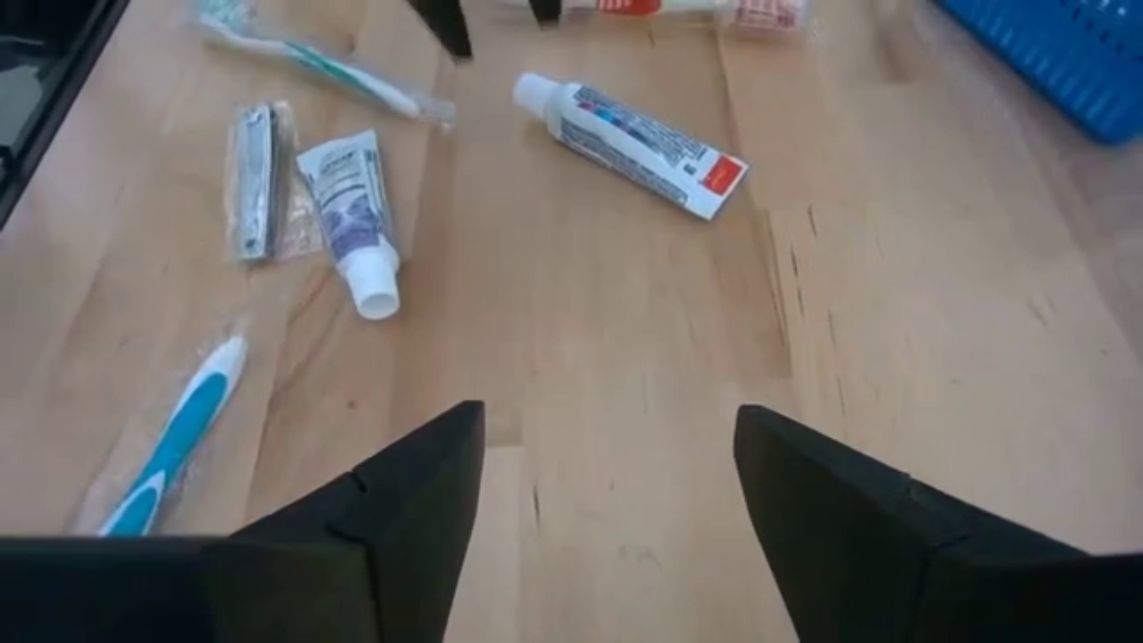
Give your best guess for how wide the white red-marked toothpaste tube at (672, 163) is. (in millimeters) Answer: 25 millimeters
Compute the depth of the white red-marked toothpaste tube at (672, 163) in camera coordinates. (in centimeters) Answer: 23.1 centimeters
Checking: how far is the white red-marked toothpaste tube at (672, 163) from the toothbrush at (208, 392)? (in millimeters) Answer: 192 millimeters
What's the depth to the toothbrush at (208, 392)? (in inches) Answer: 8.0 inches
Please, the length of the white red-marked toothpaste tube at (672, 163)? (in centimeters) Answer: 10.4 centimeters
